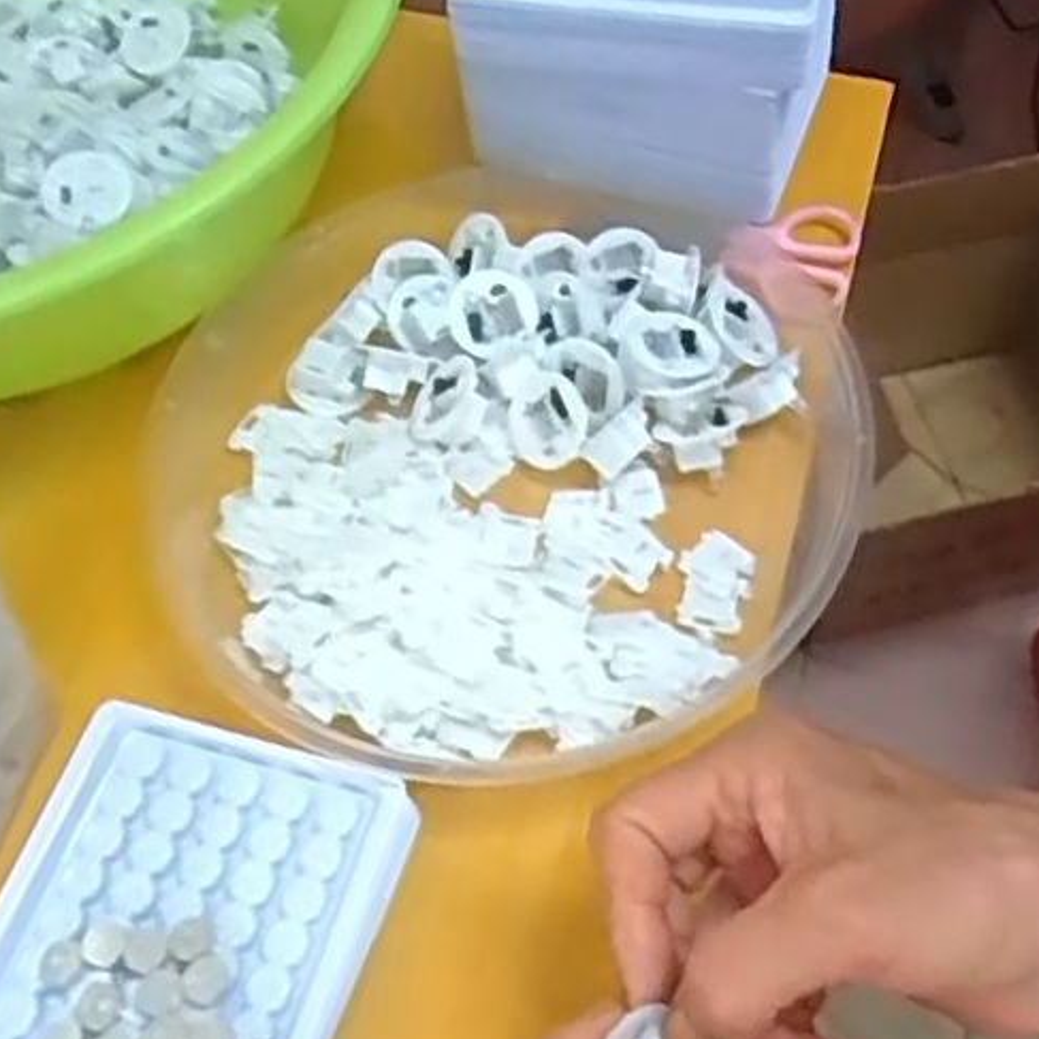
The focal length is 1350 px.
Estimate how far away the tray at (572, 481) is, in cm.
46.9
